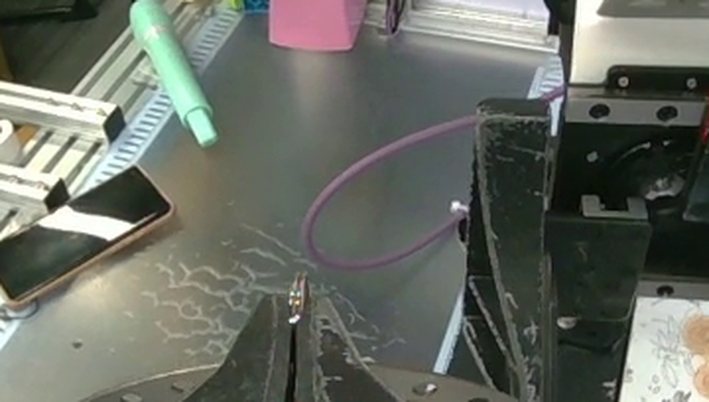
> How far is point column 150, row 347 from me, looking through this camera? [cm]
Around 67.4cm.
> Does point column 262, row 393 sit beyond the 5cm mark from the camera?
Yes.
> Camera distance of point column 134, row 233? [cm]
Around 74.3cm.
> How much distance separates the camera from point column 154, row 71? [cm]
Around 92.2cm.
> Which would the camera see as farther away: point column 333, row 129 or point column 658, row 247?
Point column 333, row 129.
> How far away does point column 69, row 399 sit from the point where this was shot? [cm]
Around 64.4cm.
